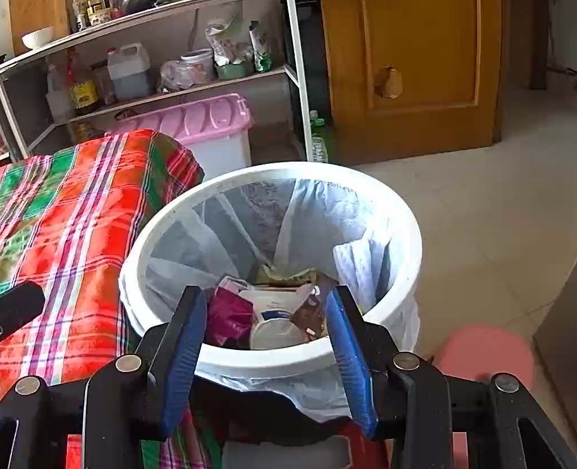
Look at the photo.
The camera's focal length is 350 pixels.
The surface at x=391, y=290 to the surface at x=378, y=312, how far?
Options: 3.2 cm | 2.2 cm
2.2 cm
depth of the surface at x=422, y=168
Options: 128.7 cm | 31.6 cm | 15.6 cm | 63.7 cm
128.7 cm
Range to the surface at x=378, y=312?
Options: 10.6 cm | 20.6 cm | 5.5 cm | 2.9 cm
20.6 cm
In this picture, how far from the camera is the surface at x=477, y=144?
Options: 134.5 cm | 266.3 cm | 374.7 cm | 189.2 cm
134.5 cm
